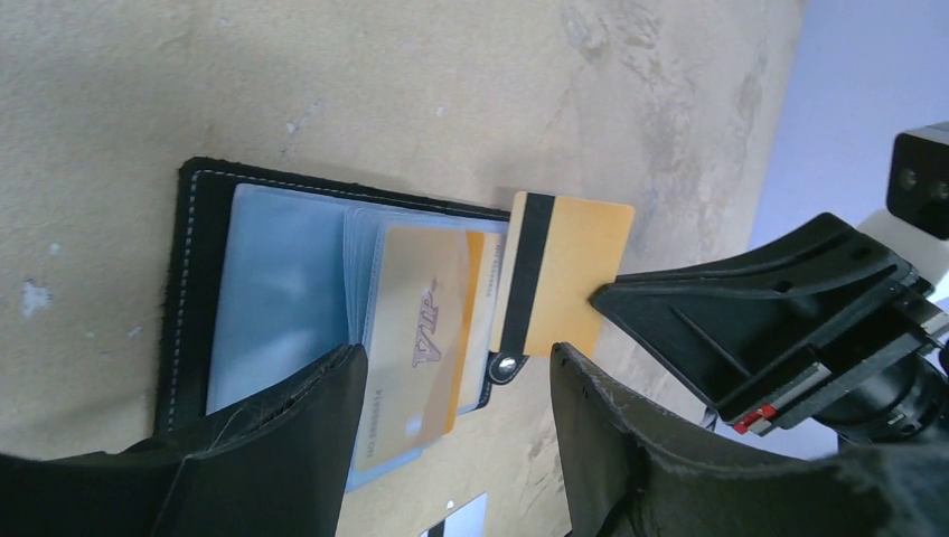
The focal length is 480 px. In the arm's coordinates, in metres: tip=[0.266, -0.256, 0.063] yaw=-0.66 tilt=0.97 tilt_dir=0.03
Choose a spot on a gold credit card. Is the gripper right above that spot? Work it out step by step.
Gold credit card: at (416, 312)
Where the gripper would land: (376, 321)
Error right in the picture ≈ 0.020 m
Error up in the picture ≈ -0.002 m
Picture right, in the arm's axes = (cos(yaw), sin(yaw)) = (cos(-0.66), sin(-0.66)) = (0.790, -0.613)
Picture up, in the arm's axes = (-sin(yaw), cos(yaw)) = (0.613, 0.790)
Move = error right × picture right + error up × picture up = 0.020 × (0.790, -0.613) + (-0.002) × (0.613, 0.790) = (0.015, -0.014) m
Target = tip + move = (0.266, -0.256) + (0.015, -0.014) = (0.281, -0.270) m
Distance to move = √(0.015² + (-0.014)²) = 0.021 m
Lined up (within 0.02 m)? 0.021 ≥ 0.02, so no
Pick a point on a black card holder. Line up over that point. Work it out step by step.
Black card holder: at (208, 178)
Where the gripper would land: (376, 321)
Error right in the picture ≈ -0.046 m
Error up in the picture ≈ 0.053 m
Picture right, in the arm's axes = (cos(yaw), sin(yaw)) = (cos(-0.66), sin(-0.66)) = (0.790, -0.613)
Picture up, in the arm's axes = (-sin(yaw), cos(yaw)) = (0.613, 0.790)
Move = error right × picture right + error up × picture up = -0.046 × (0.790, -0.613) + 0.053 × (0.613, 0.790) = (-0.004, 0.070) m
Target = tip + move = (0.266, -0.256) + (-0.004, 0.070) = (0.262, -0.186) m
Distance to move = √((-0.004)² + 0.070²) = 0.070 m
Already lined up (within 0.02 m)? 0.070 ≥ 0.02, so no
